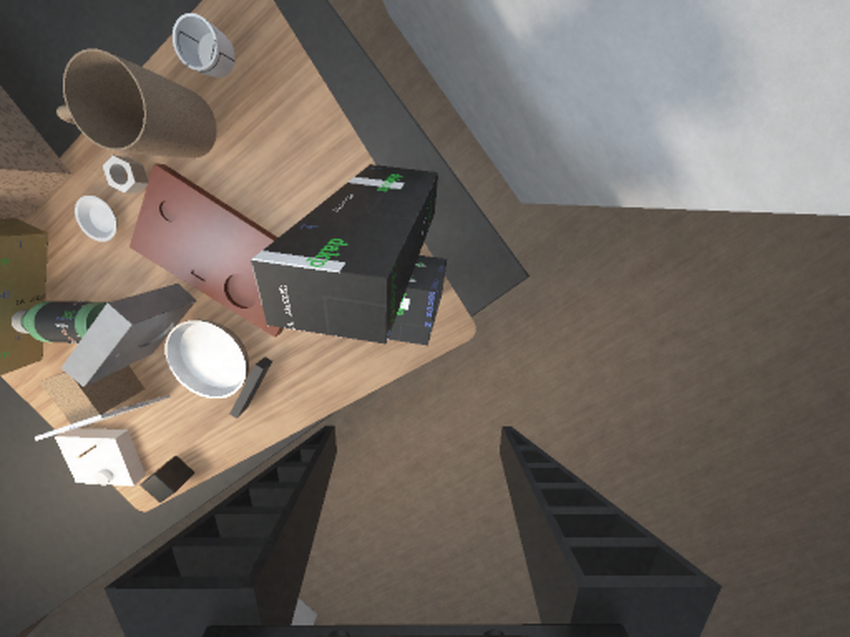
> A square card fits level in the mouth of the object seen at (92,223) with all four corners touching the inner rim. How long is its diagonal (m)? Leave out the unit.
0.044
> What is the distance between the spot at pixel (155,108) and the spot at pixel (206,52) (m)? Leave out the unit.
0.099
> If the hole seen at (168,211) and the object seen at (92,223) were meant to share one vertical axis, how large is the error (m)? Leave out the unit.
0.099
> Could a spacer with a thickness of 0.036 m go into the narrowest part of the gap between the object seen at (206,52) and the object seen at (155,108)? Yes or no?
no
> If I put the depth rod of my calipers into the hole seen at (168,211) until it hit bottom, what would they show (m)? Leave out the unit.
0.004
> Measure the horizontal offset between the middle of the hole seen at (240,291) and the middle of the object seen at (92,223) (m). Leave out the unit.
0.184
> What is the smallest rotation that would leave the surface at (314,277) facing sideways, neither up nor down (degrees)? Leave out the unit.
74
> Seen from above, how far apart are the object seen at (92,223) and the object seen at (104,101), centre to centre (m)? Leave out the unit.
0.160
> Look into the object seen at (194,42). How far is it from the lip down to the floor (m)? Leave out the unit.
0.026
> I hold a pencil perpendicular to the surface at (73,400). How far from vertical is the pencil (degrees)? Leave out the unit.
0
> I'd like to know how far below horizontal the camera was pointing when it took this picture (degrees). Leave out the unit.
70
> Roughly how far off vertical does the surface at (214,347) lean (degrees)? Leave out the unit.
90
